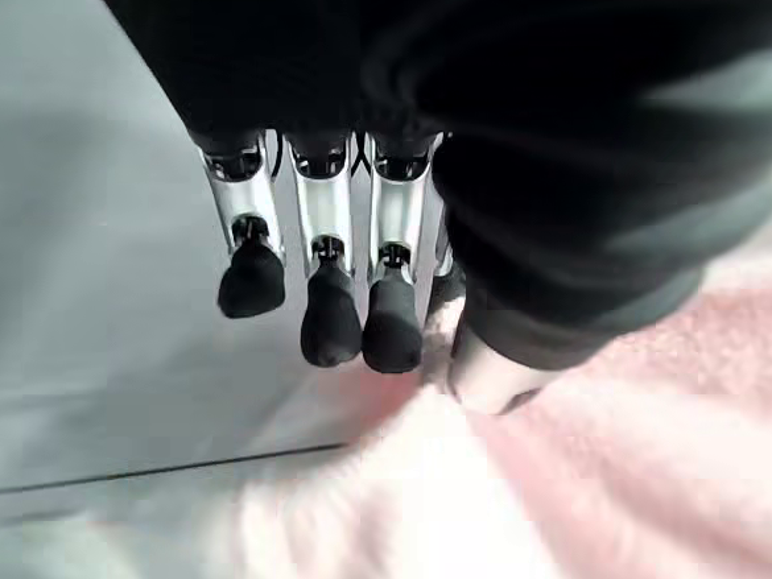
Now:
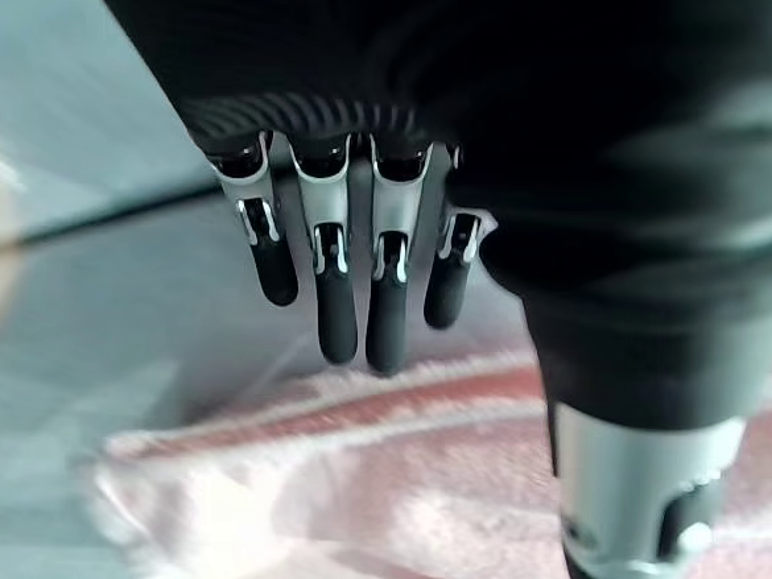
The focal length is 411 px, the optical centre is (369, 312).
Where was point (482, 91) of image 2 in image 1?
on the gripper
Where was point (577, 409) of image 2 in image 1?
on the gripper
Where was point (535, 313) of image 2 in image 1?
on the gripper
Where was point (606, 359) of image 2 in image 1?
on the gripper
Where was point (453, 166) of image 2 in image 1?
on the gripper
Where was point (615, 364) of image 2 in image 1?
on the gripper
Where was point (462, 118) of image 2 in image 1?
on the gripper
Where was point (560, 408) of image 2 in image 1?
on the gripper
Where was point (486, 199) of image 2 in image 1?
on the gripper
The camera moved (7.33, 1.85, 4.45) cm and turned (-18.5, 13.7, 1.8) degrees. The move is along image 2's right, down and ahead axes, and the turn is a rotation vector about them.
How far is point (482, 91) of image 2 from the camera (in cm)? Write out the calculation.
Match in image 1: it moves with the camera, so can't triangulate
Estimated depth ≈ 5.5 cm
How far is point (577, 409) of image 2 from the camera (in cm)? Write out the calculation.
Match in image 1: it moves with the camera, so can't triangulate
Estimated depth ≈ 7.2 cm
